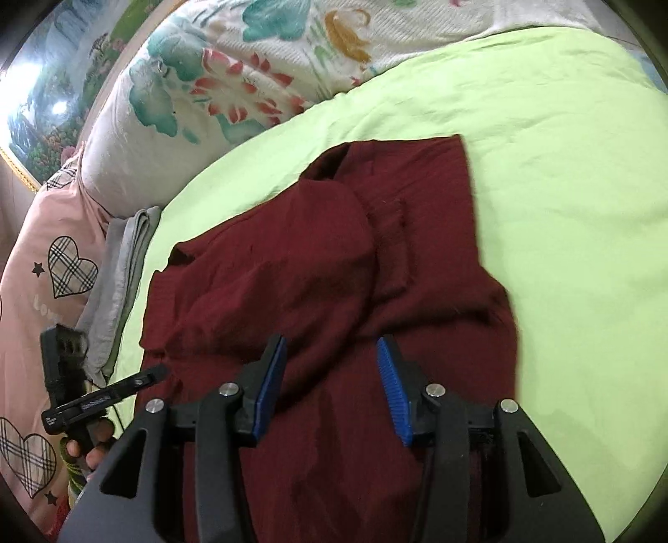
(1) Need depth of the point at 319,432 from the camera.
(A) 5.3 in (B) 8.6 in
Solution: (A)
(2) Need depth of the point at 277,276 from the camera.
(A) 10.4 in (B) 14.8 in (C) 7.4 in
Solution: (C)
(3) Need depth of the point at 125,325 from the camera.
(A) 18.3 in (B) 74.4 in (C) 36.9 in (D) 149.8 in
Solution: (A)
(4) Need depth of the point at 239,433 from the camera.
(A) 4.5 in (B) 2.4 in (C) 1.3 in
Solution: (B)
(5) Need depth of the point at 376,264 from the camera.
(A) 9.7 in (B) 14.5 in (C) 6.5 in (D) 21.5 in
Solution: (C)
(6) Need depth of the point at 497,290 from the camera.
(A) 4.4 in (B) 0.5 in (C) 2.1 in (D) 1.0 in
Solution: (A)
